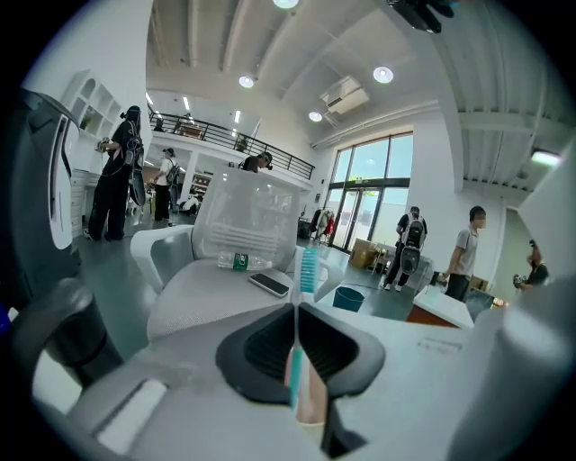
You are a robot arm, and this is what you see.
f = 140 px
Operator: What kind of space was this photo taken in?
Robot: A large, high-ceilinged indoor room
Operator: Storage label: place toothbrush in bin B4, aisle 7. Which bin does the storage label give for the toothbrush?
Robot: The label says the toothbrush goes in bin B4.
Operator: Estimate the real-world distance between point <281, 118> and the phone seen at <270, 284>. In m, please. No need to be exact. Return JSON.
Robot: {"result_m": 6.8}
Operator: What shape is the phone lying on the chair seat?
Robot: A flat rounded rectangle
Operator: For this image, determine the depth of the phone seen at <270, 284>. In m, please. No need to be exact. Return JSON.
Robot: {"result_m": 0.5}
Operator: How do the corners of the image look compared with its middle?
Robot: The corners are dark, while the middle is brightly lit.
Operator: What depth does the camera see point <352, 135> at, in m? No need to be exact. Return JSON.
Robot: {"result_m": 4.2}
